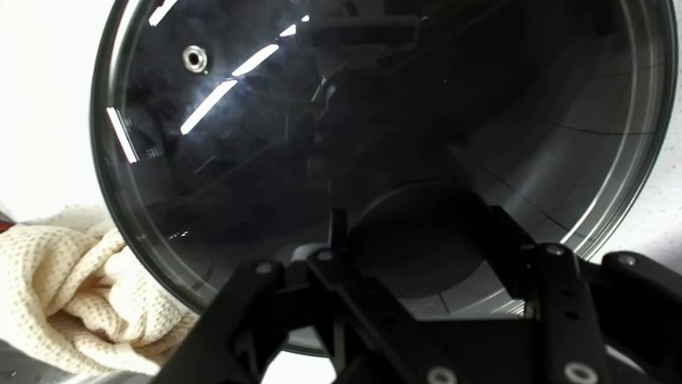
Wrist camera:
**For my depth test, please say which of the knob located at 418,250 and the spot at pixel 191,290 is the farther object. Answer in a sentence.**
Checking the knob located at 418,250 against the spot at pixel 191,290, the farther from the camera turns out to be the spot at pixel 191,290.

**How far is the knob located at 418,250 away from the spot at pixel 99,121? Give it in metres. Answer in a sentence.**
The knob located at 418,250 and the spot at pixel 99,121 are 0.152 m apart.

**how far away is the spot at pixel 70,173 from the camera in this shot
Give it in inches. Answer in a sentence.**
The depth of the spot at pixel 70,173 is 10.0 in.

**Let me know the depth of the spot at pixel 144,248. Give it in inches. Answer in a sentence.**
Measured from the camera, the spot at pixel 144,248 is 8.2 in away.

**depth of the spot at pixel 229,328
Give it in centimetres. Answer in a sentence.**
The spot at pixel 229,328 is at a depth of 9.1 cm.

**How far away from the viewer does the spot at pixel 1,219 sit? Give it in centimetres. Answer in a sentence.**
From the viewpoint of this photo, the spot at pixel 1,219 is 26.0 cm away.

